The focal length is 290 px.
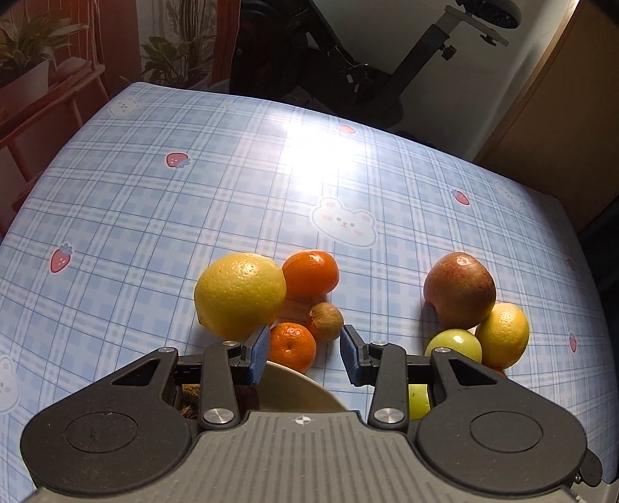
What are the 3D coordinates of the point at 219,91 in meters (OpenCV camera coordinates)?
(-0.314, -0.637, 0.910)

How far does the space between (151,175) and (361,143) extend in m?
0.255

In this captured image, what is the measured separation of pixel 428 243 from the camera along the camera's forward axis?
0.923ft

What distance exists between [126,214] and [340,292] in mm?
206

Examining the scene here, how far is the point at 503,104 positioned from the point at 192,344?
846 millimetres

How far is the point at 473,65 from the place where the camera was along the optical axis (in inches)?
28.62

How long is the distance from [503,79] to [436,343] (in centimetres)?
87.9

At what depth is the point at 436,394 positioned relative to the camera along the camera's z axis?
0.241ft

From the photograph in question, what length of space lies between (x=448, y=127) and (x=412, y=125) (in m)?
0.157

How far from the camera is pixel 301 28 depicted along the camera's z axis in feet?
2.412

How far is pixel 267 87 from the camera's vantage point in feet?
3.163

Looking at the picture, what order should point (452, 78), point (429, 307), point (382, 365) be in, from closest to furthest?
point (382, 365) < point (429, 307) < point (452, 78)

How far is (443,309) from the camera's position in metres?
0.212

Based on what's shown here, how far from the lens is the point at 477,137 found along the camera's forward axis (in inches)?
26.64

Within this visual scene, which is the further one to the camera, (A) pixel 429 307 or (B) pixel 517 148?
(B) pixel 517 148

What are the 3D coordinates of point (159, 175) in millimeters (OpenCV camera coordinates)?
(-147, -89, 260)

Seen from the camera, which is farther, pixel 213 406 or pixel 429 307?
pixel 429 307

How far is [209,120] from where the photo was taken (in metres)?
0.317

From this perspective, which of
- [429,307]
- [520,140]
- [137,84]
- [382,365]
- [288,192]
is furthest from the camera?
[520,140]

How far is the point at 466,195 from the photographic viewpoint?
34.2 cm

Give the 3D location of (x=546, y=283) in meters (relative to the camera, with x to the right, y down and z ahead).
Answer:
(0.338, 0.029, 0.296)

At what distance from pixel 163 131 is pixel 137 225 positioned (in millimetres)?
143

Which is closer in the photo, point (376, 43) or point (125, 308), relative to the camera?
point (125, 308)
